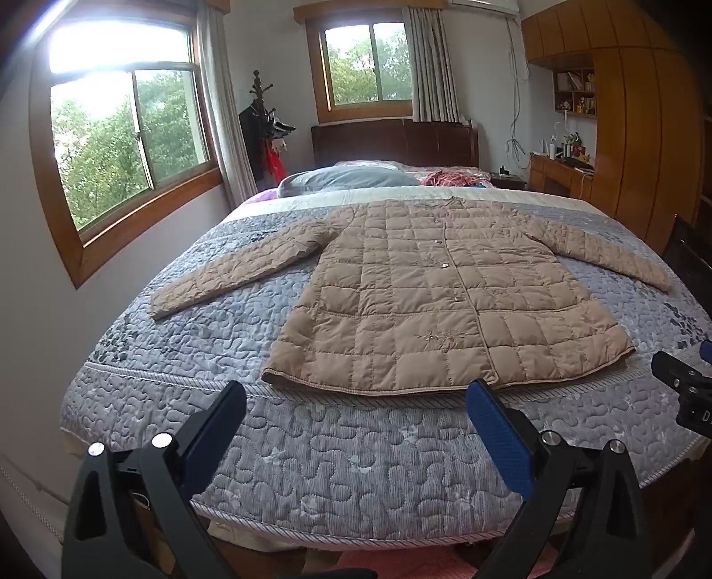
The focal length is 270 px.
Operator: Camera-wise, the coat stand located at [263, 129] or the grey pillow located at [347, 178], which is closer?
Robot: The closer one is the grey pillow.
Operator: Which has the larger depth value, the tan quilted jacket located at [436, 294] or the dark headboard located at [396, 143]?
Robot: It's the dark headboard.
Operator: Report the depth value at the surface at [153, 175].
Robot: Depth: 126 cm.
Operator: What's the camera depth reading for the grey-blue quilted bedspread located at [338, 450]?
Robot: About 24 cm from the camera.
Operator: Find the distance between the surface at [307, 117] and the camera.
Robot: Estimated at 248 cm.
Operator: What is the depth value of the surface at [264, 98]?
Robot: 227 cm.
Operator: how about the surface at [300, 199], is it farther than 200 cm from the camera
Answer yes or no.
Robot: no
